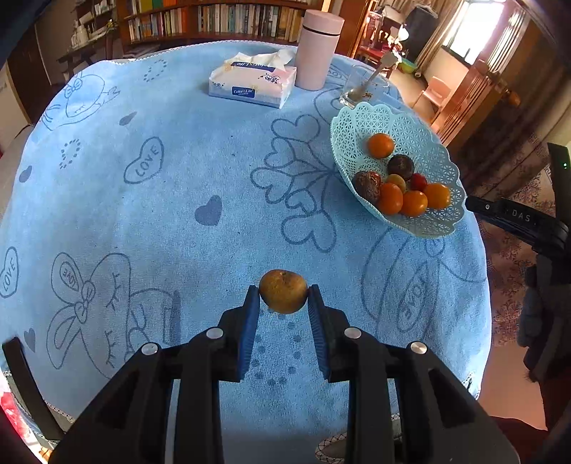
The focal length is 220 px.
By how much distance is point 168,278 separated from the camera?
19.8 centimetres

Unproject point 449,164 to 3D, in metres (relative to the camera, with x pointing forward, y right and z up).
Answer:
(0.255, 0.256, 0.110)

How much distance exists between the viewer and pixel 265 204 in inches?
9.56

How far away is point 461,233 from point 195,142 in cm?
40.6

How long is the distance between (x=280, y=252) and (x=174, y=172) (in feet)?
0.536

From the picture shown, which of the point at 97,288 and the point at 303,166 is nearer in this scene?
the point at 97,288

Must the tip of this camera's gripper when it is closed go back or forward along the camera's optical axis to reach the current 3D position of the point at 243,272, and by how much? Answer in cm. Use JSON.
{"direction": "forward", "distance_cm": 8.3}

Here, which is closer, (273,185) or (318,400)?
(318,400)

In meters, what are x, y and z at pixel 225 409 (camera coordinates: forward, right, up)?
(0.155, -0.055, -0.165)

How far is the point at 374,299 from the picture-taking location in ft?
0.722

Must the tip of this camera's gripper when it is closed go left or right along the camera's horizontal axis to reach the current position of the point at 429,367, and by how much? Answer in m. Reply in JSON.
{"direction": "right", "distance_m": 0.050}

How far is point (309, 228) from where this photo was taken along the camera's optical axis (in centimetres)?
23.9

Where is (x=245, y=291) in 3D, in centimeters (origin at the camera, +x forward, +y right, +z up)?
(20.7, -3.7, -5.4)

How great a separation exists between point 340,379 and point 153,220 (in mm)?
236

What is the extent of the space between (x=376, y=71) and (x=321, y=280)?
385 mm

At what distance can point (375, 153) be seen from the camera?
0.917 ft

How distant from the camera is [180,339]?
0.174m

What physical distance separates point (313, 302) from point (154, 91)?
43.8 cm

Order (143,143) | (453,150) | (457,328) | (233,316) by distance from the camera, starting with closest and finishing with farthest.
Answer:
(233,316) < (457,328) < (143,143) < (453,150)

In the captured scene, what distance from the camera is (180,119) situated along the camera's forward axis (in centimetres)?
27.3

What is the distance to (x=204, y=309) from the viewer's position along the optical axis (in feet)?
0.634

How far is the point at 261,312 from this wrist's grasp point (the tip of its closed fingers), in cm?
8.4

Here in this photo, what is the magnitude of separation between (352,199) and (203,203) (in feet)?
0.581

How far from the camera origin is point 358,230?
0.247 metres

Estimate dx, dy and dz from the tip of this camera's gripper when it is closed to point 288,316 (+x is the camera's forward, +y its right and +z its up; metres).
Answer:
(0.072, 0.005, -0.043)

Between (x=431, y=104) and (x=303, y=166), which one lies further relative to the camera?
(x=431, y=104)

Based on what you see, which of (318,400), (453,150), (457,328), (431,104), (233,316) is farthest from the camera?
(431,104)
